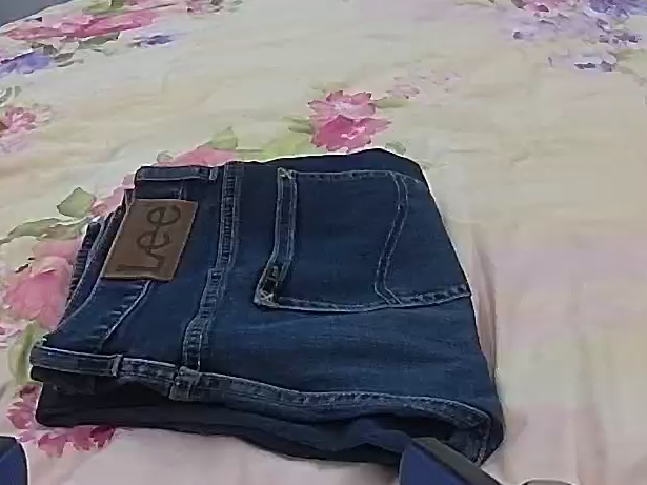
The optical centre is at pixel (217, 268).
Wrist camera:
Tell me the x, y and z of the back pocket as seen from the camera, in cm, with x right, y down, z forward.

(9.9, -1.5, 52.9)

